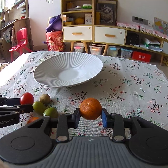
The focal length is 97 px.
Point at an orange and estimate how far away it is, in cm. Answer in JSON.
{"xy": [90, 109], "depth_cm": 12.6}
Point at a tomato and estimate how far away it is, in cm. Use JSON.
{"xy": [26, 98], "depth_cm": 17.6}
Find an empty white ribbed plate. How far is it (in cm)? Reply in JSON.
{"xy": [46, 72], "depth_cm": 27.6}
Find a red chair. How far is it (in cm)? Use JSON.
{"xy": [20, 41], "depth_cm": 110.9}
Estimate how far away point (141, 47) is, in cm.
100.1
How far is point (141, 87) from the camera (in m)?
0.266
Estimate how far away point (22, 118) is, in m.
0.176
